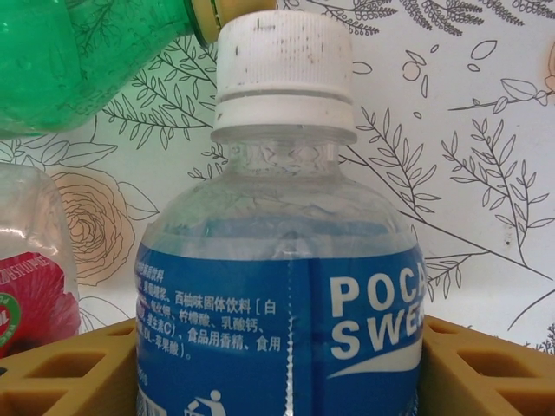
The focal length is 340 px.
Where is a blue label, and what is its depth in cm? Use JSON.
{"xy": [309, 337], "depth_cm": 5.5}
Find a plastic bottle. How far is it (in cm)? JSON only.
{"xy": [280, 275], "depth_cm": 5.6}
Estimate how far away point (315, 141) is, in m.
0.075
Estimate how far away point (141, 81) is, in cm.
10.8
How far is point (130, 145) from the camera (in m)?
0.110
